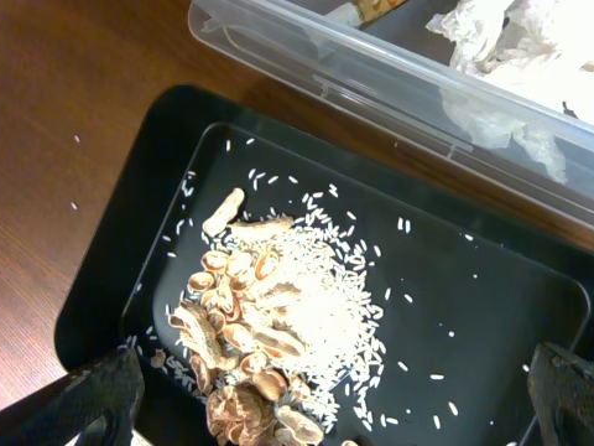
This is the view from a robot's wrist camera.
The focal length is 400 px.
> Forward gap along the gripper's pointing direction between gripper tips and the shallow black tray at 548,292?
Approx. 0.092 m.
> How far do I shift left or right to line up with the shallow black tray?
0.104 m right.
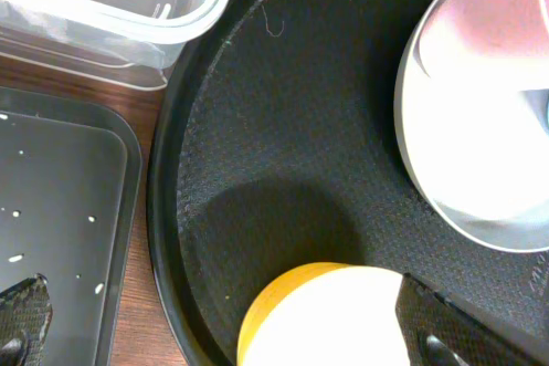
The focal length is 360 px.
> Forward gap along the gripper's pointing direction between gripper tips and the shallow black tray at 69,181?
Approx. 0.099 m.
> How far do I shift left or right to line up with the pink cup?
0.126 m right.
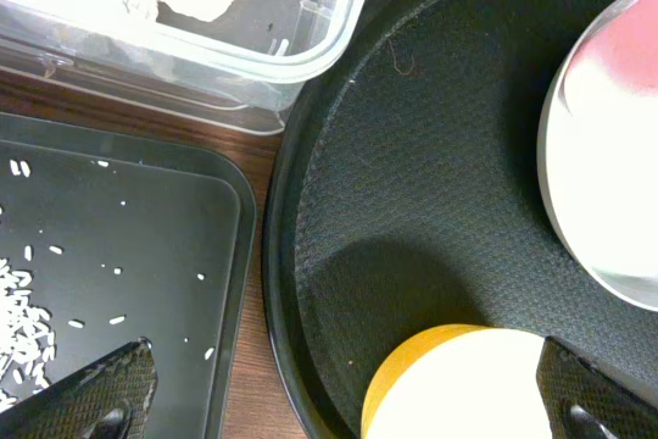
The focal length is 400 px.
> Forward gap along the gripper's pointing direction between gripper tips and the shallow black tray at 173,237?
Approx. 0.098 m.
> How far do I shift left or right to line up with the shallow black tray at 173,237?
0.085 m left.
